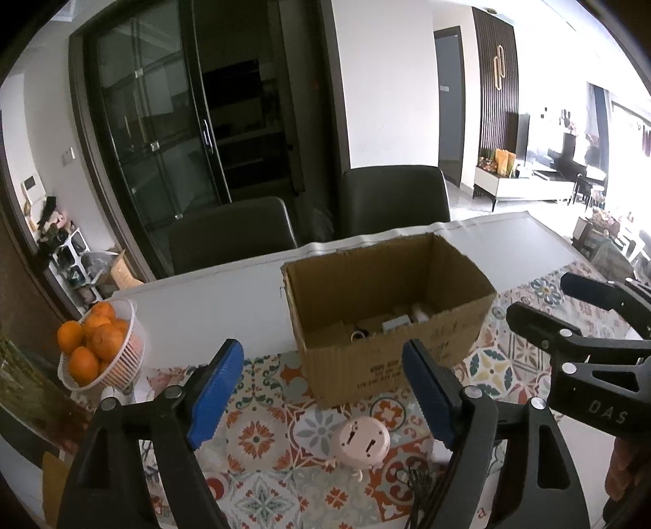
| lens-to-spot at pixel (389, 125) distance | 1183 millimetres |
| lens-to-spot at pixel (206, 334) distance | 438 millimetres |
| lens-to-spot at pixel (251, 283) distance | 539 millimetres |
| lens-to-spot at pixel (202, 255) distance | 635 millimetres |
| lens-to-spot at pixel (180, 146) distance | 1126 millimetres |
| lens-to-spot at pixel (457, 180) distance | 2726 millimetres |
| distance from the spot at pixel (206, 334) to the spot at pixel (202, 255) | 282 millimetres |
